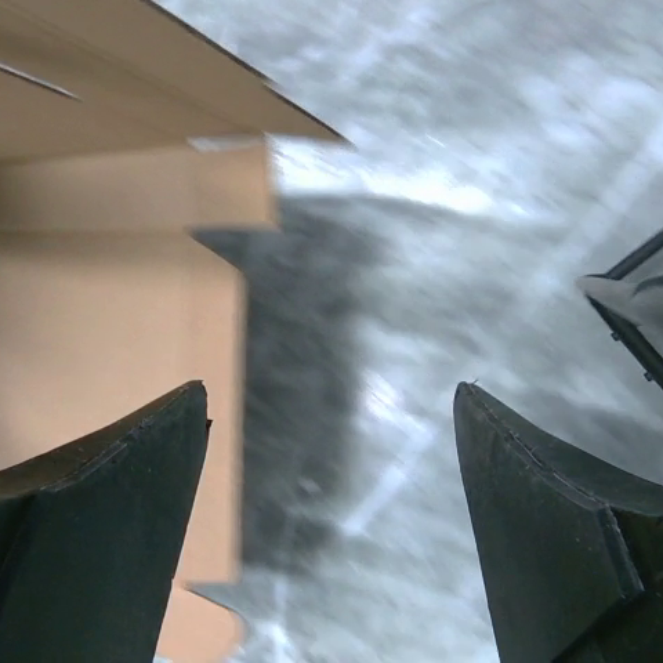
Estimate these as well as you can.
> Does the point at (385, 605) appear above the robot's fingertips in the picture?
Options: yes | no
no
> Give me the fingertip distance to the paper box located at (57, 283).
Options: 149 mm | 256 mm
149 mm
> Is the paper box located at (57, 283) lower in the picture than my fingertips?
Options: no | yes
no
